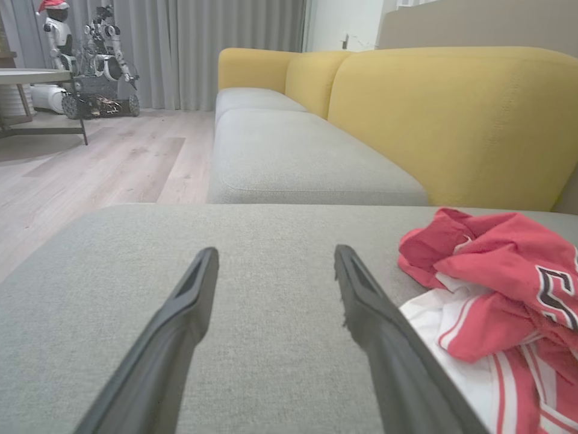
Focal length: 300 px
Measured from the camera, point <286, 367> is 23.5 centimetres away.
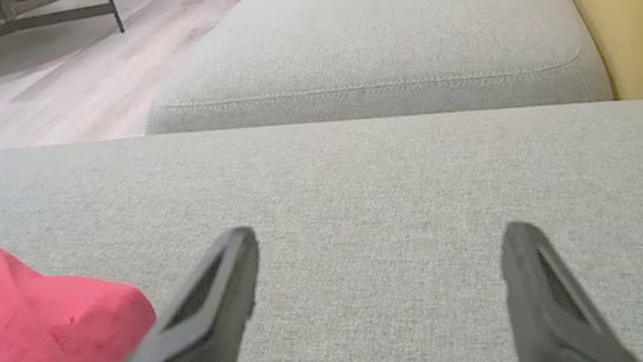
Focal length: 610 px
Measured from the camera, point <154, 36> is 235.2 centimetres away.
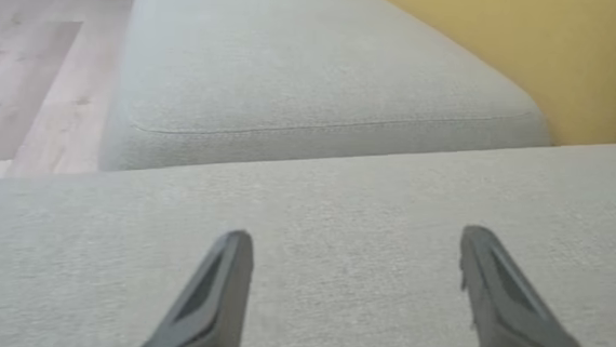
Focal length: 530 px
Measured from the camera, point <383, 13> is 99.8 centimetres away.
